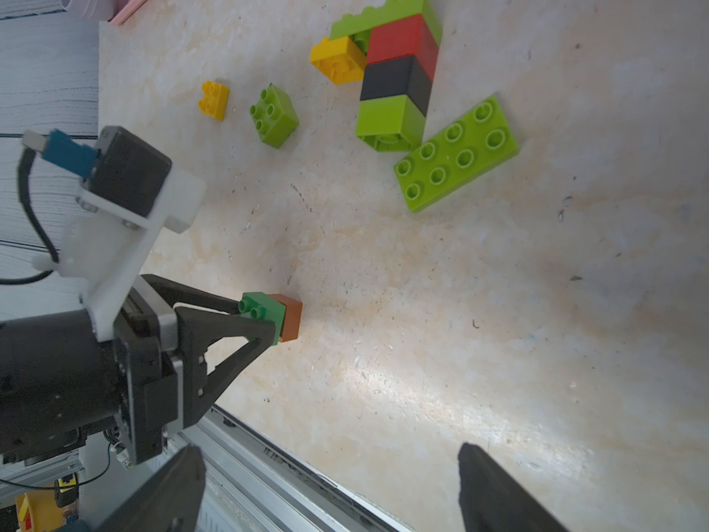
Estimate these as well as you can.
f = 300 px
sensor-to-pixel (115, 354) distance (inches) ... 5
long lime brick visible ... Yep
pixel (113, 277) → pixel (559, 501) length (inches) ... 10
